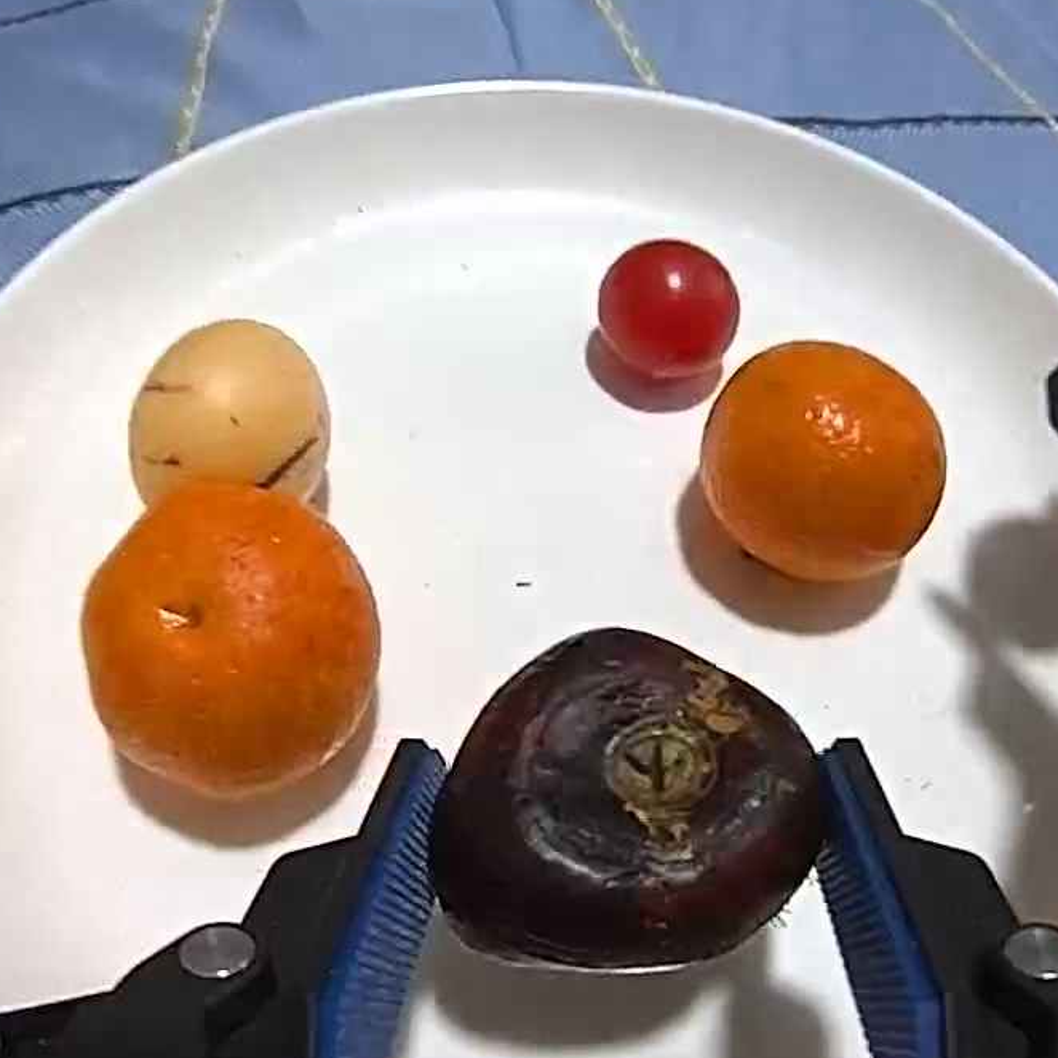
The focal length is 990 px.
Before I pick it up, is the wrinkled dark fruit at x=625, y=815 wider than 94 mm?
no
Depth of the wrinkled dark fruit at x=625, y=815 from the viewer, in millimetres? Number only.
105
